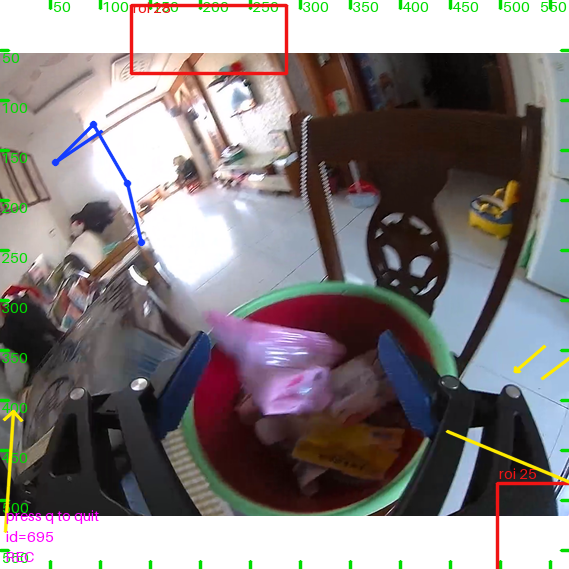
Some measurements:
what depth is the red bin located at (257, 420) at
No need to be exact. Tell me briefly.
10 inches.
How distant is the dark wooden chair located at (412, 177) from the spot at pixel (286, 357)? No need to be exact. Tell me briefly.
I get 12 inches.
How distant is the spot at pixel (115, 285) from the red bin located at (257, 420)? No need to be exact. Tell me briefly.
roughly 26 inches
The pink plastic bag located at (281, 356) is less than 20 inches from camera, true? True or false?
true
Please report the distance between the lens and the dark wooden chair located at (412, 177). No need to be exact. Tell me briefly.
Maybe 12 inches.
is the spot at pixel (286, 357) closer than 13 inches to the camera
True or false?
true
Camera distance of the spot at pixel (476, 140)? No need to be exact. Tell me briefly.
7 inches.
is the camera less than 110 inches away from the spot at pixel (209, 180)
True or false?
false
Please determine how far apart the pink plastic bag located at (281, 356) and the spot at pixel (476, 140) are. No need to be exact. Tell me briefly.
Just about 13 inches.
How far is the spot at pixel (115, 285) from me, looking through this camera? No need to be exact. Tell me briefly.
That's 26 inches.
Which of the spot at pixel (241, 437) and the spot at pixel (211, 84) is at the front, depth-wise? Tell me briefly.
The spot at pixel (241, 437) is closer.
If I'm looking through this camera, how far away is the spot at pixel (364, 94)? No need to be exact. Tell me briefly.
I'd say 63 inches.
